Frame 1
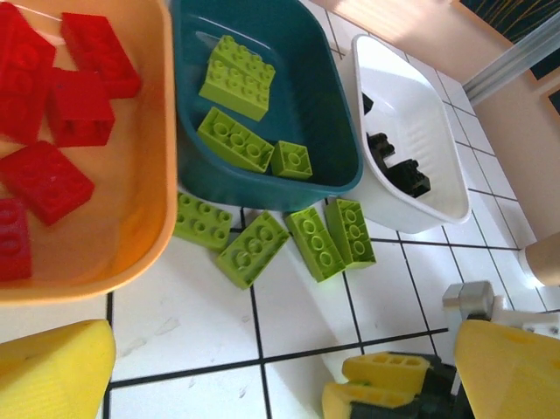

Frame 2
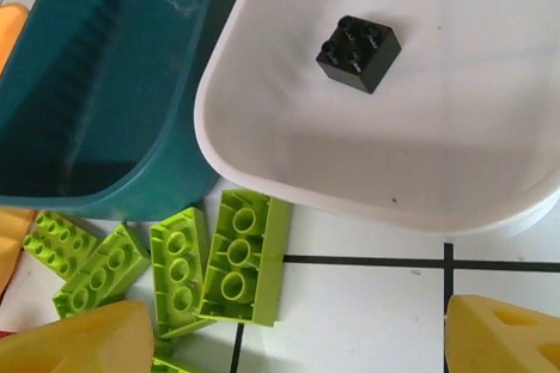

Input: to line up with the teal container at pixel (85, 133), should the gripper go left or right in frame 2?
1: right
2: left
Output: 2
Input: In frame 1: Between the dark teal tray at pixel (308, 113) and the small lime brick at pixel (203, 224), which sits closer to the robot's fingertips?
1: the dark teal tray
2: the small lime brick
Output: 2
